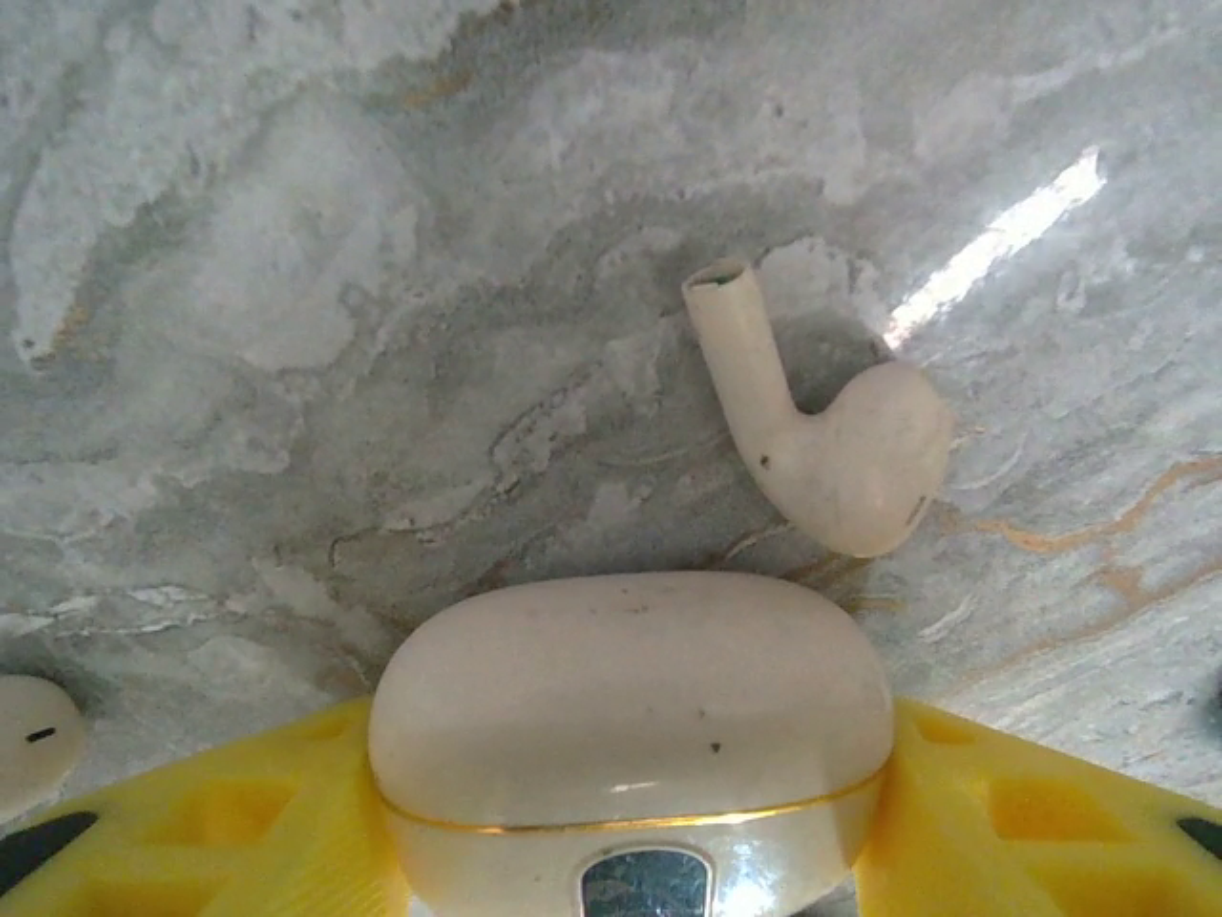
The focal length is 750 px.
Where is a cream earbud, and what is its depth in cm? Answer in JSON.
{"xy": [854, 472], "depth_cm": 6.6}
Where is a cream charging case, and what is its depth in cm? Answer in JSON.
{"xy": [646, 744], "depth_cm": 6.6}
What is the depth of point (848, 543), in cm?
7.0
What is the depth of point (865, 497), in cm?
6.6
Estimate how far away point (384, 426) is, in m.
0.07
